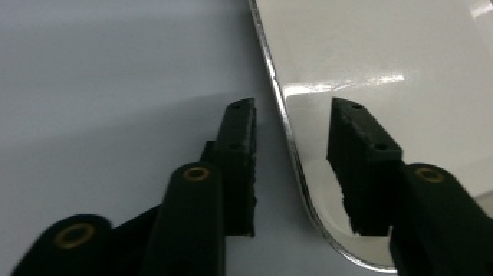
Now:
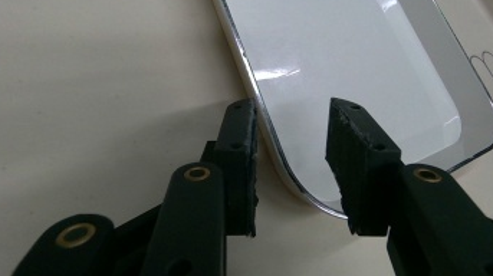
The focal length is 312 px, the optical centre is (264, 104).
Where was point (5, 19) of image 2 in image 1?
out of view
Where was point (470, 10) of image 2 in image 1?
out of view
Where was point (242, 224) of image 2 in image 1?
on the gripper
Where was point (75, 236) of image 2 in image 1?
on the gripper
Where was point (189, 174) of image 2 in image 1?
on the gripper
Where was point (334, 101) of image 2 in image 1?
on the gripper
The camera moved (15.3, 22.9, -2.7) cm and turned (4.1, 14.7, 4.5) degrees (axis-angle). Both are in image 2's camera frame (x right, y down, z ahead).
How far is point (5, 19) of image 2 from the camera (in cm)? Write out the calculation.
Match in image 1: out of view, so can't triangulate
Depth ≈ 10.5 cm
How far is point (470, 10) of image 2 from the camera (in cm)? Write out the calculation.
Match in image 1: out of view, so can't triangulate
Depth ≈ 26.4 cm
